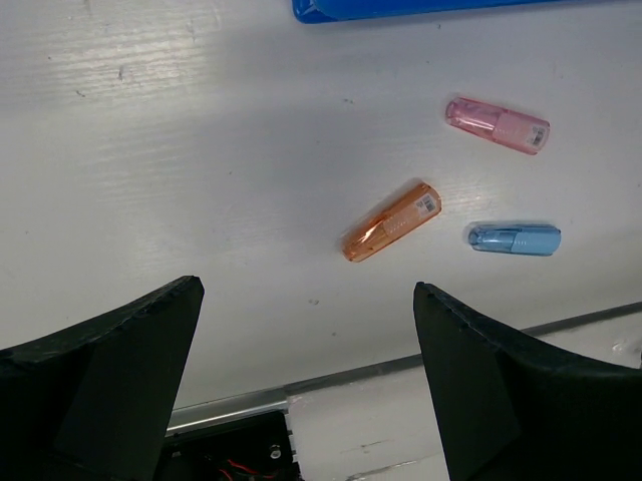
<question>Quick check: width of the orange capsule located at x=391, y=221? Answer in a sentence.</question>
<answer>The estimated width of the orange capsule located at x=391, y=221 is 3cm.</answer>
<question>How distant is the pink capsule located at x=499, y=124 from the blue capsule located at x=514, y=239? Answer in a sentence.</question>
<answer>Measured point to point, the blue capsule located at x=514, y=239 and the pink capsule located at x=499, y=124 are 10cm apart.</answer>
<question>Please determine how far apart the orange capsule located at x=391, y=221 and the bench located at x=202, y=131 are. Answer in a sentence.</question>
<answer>The vector from the orange capsule located at x=391, y=221 to the bench has a length of 15cm.</answer>
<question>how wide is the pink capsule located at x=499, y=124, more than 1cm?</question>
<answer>yep</answer>
